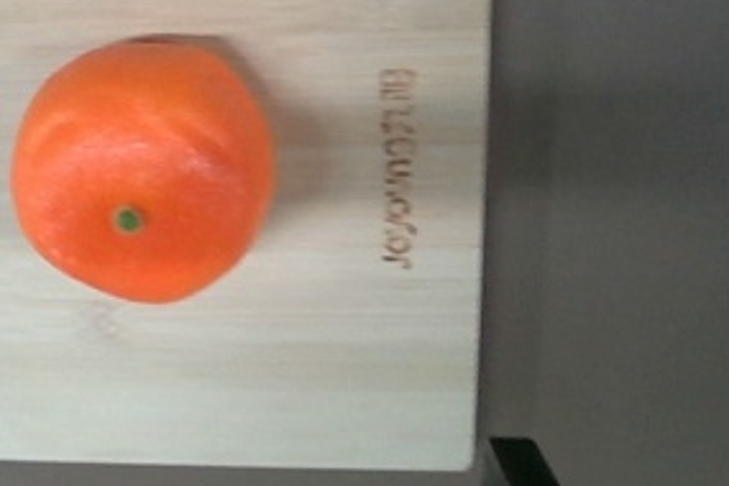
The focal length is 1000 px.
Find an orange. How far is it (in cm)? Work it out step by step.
Location: (141, 170)
Opposite edges: (11, 171), (277, 171)
Span in the image = 277 - 11 = 266 px
Physical span ≈ 7.4 cm
Distance from the camera = focal length × physical span / span in the image = 1000 × 7.4 / 266 = 27.8 cm
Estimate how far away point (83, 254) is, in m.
0.271
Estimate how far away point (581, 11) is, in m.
0.301
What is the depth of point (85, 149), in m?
0.259
